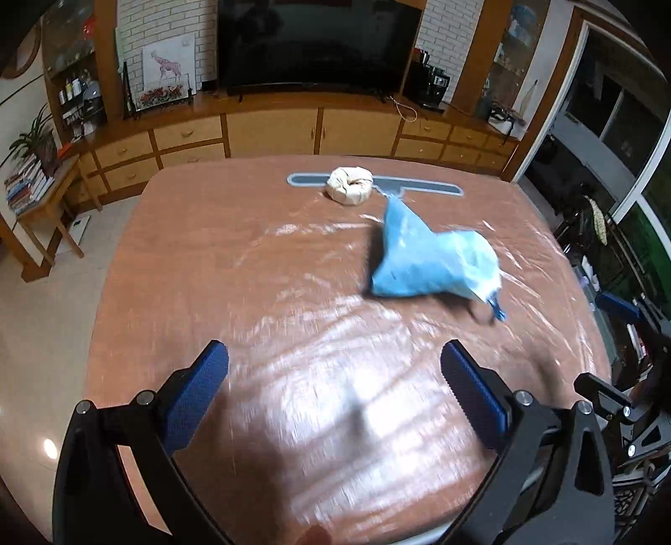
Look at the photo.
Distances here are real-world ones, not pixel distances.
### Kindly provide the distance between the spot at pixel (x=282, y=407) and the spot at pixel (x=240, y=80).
65.2 inches

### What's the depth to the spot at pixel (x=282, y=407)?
6.6 inches

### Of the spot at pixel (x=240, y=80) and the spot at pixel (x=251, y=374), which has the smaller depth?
The spot at pixel (x=251, y=374)

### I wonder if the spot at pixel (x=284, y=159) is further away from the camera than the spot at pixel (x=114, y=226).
Nope

